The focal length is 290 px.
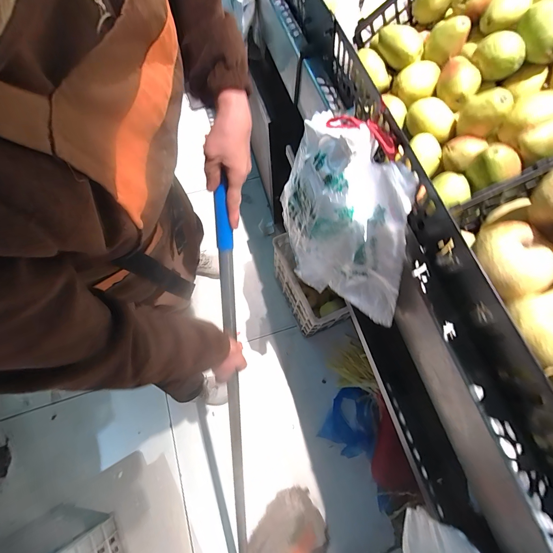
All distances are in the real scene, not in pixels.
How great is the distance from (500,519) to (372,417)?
2.271 ft

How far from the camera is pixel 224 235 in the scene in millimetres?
470

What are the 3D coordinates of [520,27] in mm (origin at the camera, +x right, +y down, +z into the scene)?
(364, -372, 427)

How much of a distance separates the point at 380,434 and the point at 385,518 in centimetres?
26.6

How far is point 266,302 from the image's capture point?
130.1 centimetres

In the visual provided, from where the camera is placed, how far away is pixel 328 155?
1.776 ft

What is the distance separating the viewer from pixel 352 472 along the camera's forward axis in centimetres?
105.9

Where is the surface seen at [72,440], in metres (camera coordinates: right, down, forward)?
(-0.806, 0.648, 1.132)

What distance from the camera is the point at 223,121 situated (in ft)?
1.250

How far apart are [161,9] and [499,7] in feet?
1.737

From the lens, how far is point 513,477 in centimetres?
36.8

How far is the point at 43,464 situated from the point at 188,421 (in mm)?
567

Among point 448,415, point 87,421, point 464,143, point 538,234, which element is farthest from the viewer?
point 87,421

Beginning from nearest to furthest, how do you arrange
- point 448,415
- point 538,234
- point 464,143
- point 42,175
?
point 42,175, point 538,234, point 464,143, point 448,415

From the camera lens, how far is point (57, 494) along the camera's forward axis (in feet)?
3.527

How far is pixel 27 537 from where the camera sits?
0.992 metres

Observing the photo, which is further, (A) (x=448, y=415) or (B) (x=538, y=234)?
(A) (x=448, y=415)

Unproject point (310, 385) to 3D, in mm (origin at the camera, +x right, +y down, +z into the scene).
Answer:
(137, 446, 1168)

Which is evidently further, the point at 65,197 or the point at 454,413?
the point at 454,413

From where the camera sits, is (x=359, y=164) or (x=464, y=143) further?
(x=359, y=164)

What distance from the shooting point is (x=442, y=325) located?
0.432m

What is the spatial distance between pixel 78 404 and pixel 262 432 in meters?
0.722

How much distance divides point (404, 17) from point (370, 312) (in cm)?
57.5
